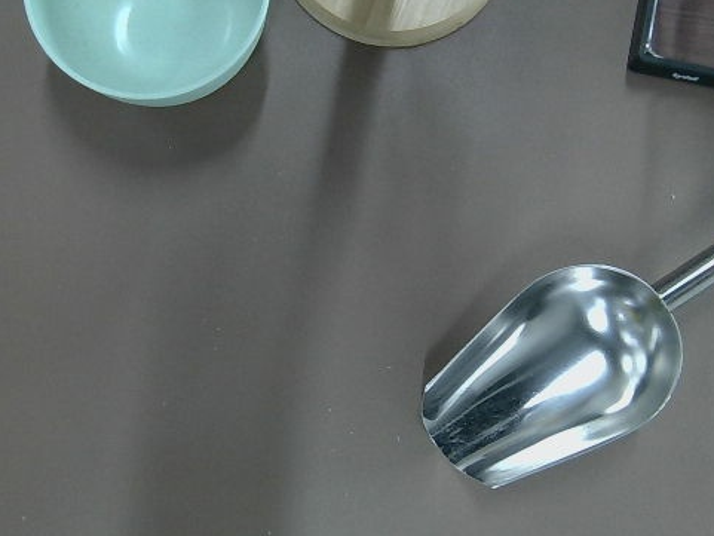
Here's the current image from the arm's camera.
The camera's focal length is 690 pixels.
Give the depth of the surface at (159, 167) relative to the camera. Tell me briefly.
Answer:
Around 42.4 cm.
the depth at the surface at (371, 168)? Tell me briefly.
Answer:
About 42.5 cm from the camera.
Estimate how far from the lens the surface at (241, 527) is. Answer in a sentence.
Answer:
I'd estimate 39.7 cm.
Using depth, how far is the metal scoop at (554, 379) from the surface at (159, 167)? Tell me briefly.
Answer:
Close to 26.7 cm.
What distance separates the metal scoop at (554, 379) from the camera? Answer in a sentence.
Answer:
It's about 38.6 cm away.
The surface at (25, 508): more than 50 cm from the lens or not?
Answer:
No
